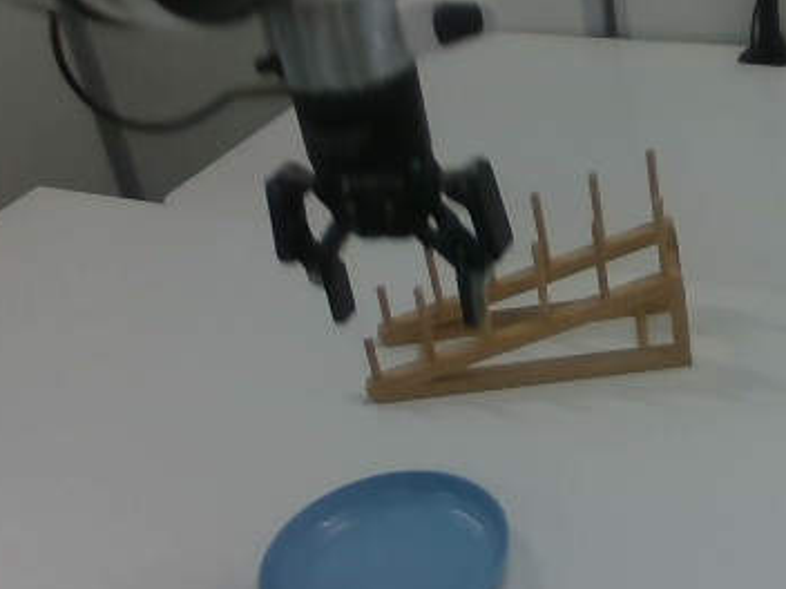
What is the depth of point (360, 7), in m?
0.736
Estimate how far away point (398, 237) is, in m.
0.835
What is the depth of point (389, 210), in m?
0.812
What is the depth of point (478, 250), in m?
0.817
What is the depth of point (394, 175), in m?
0.808
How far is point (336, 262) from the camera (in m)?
0.869
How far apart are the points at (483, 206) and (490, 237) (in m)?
0.020
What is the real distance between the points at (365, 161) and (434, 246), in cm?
7.0
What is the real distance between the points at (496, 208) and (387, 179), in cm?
6.8
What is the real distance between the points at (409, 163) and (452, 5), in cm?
9.6
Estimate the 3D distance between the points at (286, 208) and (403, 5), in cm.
16.0
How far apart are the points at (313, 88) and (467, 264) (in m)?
0.139
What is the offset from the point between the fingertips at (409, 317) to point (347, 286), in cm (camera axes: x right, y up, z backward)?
-4.2, 2.0, -0.9
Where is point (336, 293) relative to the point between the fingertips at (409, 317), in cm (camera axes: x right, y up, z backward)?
-4.7, 1.6, 0.5
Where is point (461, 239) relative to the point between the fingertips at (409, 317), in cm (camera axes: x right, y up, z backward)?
3.6, 4.8, 3.2
